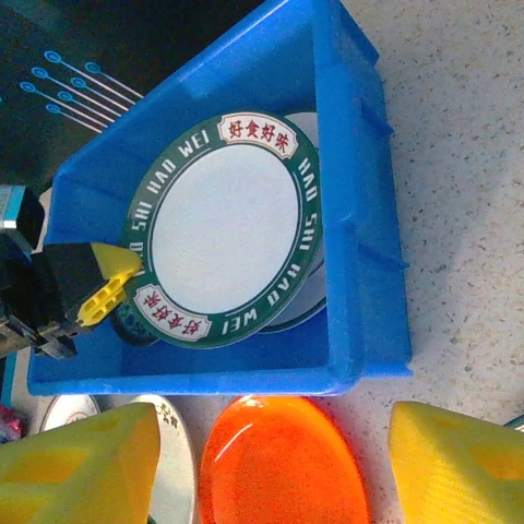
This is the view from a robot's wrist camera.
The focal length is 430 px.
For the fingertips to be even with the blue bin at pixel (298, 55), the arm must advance 26.8 centimetres.
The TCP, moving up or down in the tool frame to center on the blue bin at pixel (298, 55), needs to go 7.3 centimetres up.
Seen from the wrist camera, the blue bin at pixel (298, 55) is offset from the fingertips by 2.0 centimetres to the right.
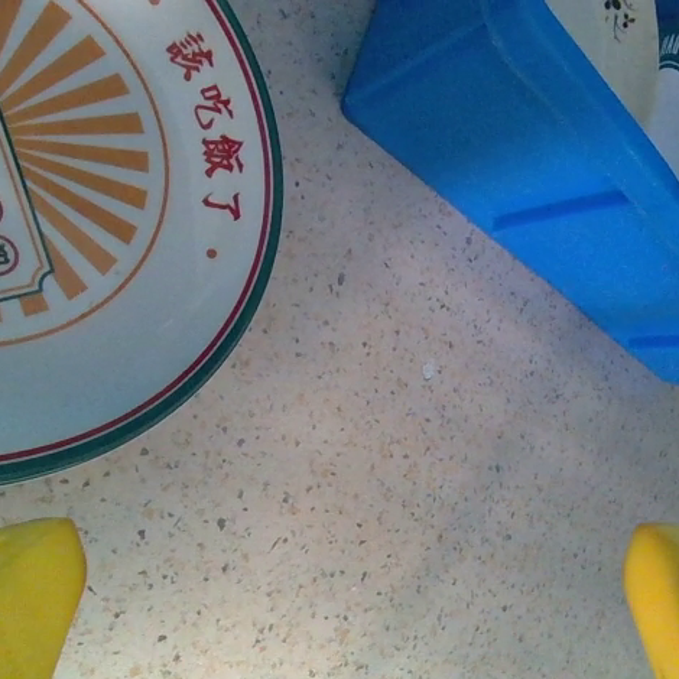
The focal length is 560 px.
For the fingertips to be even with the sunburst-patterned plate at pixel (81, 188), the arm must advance 10.0 centimetres.
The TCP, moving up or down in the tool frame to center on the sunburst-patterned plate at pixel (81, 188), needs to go 3.9 centimetres up.
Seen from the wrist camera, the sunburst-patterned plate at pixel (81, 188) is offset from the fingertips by 8.1 centimetres to the left.
